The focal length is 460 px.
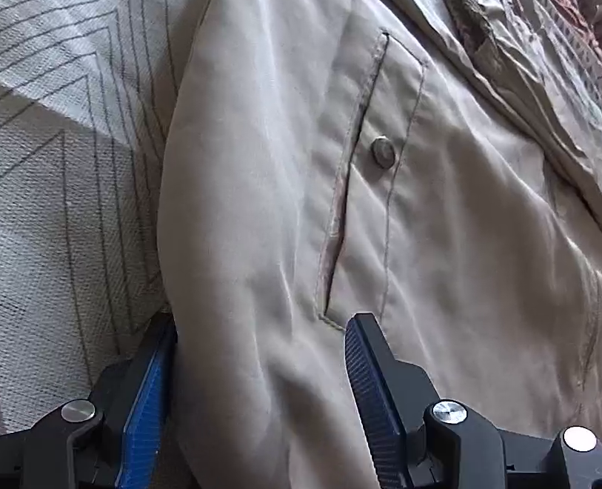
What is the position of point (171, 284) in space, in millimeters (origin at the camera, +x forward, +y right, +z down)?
(107, -31, 10)

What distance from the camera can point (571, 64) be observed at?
0.731 m

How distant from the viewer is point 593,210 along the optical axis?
435 mm

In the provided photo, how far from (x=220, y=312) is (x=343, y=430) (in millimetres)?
54

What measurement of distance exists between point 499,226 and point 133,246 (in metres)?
0.192

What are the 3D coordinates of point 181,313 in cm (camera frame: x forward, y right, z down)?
(10.4, -2.8, 1.7)

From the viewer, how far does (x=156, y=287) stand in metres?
0.122

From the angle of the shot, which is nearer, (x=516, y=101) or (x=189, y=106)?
(x=189, y=106)

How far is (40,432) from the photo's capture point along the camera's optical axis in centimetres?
6.5

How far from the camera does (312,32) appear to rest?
0.199 m

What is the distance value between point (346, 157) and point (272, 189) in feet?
0.220

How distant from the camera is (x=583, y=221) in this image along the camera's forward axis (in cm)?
41.8

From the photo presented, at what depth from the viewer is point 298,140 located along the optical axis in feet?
0.559

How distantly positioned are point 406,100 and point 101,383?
0.191 meters

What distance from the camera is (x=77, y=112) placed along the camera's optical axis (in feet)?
0.378

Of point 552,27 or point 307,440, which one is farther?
point 552,27

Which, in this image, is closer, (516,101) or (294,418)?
(294,418)
